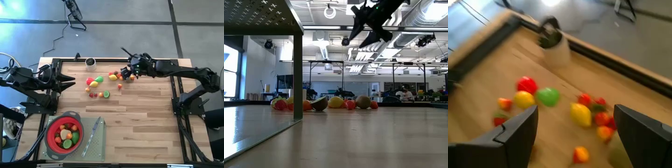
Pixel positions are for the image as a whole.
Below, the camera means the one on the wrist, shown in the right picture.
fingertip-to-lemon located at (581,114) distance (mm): 213
